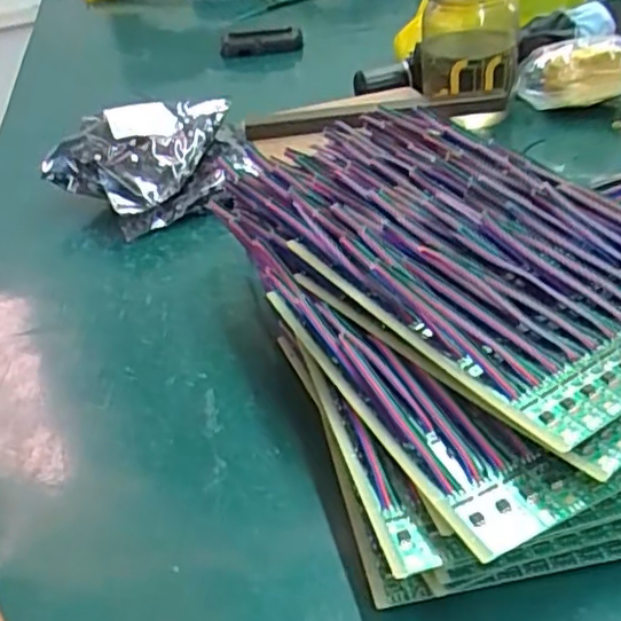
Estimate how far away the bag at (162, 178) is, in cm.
60.0
